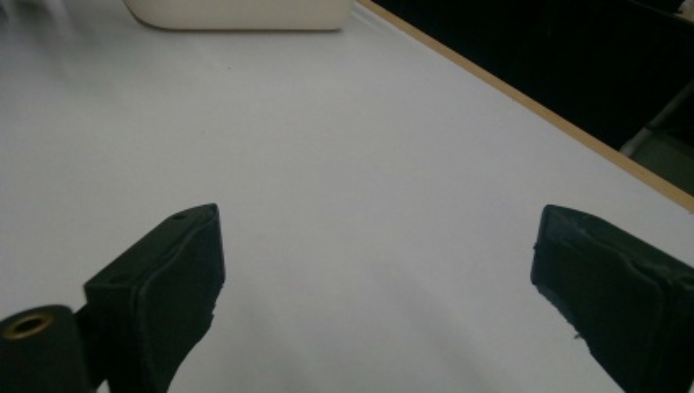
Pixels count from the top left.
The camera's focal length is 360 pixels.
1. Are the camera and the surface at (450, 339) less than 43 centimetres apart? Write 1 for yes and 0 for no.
1
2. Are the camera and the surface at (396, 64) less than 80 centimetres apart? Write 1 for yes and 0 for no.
1
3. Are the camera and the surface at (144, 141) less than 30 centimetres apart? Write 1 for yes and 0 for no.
1
